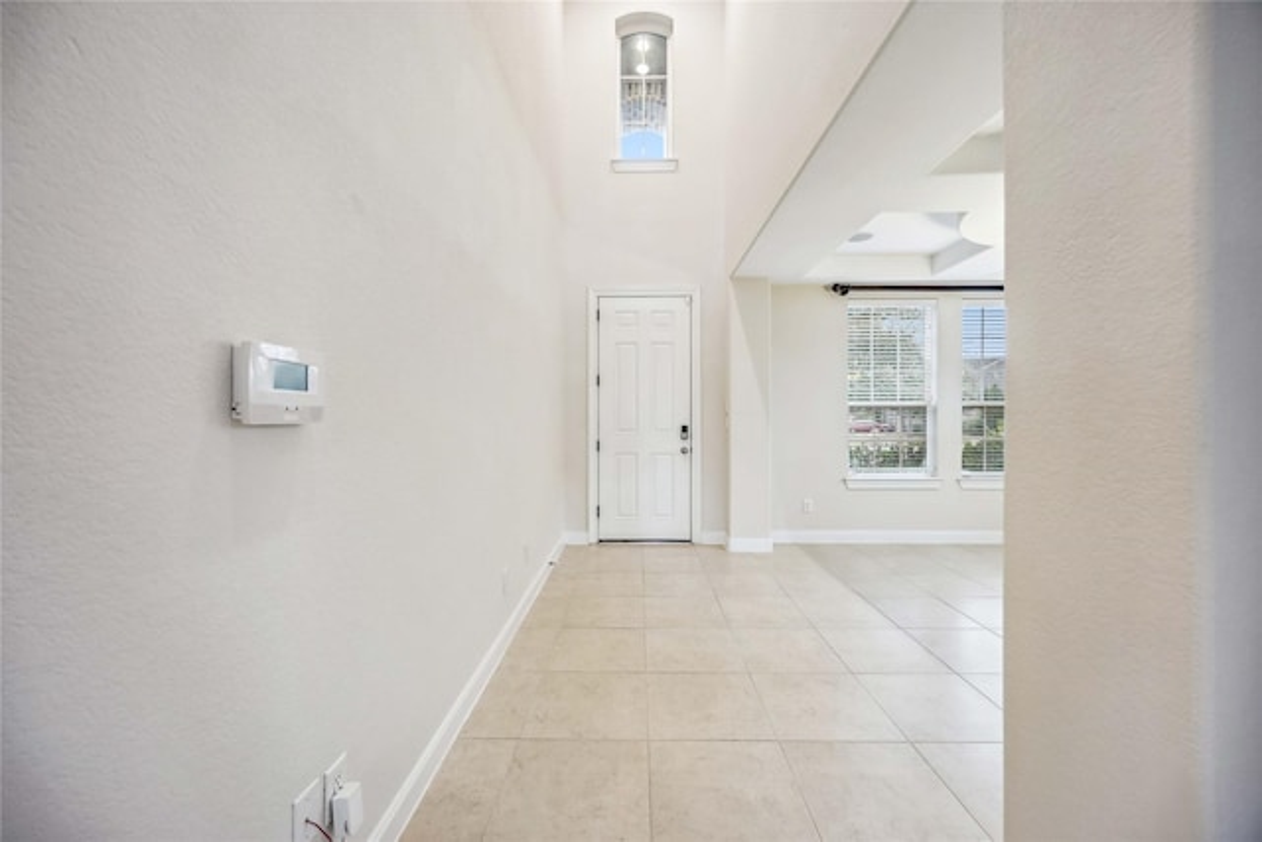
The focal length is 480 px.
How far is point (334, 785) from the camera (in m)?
1.029
